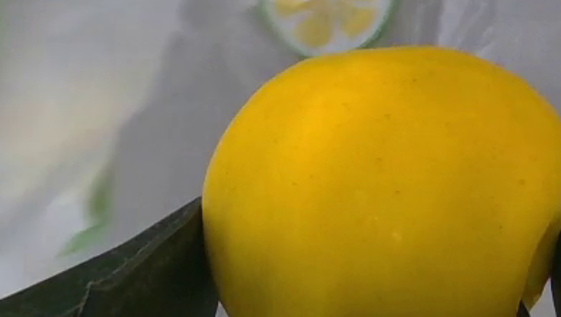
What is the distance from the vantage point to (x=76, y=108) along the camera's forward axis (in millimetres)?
341

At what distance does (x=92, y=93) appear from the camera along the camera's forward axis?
0.34 metres

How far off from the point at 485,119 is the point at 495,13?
0.19 meters

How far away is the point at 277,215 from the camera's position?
107mm

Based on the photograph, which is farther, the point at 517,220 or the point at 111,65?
the point at 111,65

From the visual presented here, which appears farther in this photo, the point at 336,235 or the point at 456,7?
the point at 456,7

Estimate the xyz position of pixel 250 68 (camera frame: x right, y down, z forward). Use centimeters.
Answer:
(-1.3, -4.4, 31.2)

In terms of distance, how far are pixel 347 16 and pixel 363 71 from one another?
0.619 feet

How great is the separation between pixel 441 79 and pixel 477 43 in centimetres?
17.8

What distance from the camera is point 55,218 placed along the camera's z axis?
0.34 metres

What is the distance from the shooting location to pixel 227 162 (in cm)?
12.1

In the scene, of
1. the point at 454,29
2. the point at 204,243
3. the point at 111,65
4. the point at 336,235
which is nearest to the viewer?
the point at 336,235

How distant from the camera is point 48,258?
0.34m

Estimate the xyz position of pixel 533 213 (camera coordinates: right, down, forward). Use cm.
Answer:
(4.6, 1.0, 10.7)

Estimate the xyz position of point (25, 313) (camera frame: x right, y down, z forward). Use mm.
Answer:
(-33, 21, 92)

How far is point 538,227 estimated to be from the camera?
0.356 ft

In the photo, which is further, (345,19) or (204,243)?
(345,19)

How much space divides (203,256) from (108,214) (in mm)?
214

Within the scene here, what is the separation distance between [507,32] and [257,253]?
0.21m

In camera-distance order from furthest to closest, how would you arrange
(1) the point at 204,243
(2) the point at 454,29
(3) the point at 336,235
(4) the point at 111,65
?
(4) the point at 111,65, (2) the point at 454,29, (1) the point at 204,243, (3) the point at 336,235

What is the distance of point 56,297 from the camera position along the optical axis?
98 millimetres

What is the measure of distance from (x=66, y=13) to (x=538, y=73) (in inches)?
9.55

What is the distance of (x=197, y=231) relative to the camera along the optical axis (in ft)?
0.43
